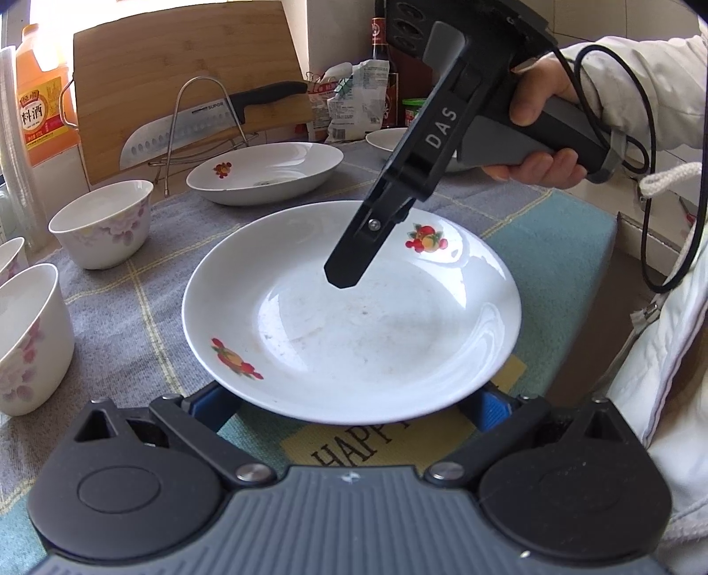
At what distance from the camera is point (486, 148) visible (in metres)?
0.162

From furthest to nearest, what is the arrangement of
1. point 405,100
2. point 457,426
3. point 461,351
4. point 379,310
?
point 405,100
point 379,310
point 461,351
point 457,426

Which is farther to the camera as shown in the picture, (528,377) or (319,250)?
(319,250)

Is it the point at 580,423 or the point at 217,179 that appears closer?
the point at 580,423

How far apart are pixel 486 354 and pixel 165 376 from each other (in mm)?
165

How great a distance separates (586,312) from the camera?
0.196 meters

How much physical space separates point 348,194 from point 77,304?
0.287 m

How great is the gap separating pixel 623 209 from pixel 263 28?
650 millimetres

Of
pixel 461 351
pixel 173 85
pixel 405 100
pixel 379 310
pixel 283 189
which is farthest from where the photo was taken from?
pixel 405 100

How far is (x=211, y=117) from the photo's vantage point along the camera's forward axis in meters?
0.374

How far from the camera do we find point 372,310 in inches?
7.57

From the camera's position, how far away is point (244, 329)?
174 mm

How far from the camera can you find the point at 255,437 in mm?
133

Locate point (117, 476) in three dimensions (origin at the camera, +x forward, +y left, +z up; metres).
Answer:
(0.047, 0.048, -0.037)

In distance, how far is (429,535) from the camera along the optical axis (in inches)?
1.66

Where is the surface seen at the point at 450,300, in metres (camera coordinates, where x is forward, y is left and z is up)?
(0.195, -0.060, -0.002)

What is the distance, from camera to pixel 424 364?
0.160 metres

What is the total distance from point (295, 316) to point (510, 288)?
0.120m

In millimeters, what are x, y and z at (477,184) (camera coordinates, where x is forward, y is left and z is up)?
(379, -159, 143)

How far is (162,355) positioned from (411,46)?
25.1 centimetres

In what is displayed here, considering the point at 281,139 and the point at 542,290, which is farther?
the point at 281,139

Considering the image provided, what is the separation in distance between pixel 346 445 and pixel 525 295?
16.1cm

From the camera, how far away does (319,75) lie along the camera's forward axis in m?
0.542
